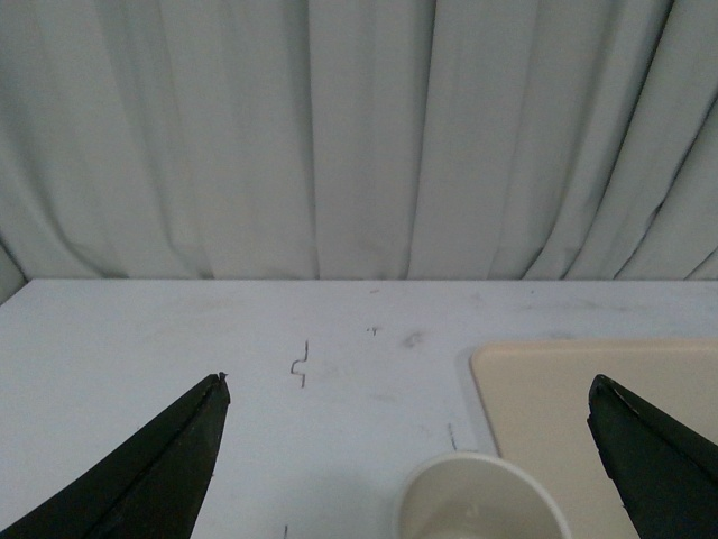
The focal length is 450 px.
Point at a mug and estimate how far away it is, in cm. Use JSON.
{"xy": [478, 501], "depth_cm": 29.4}
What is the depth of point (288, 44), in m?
0.439
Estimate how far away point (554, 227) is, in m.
0.556
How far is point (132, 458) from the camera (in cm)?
7.2
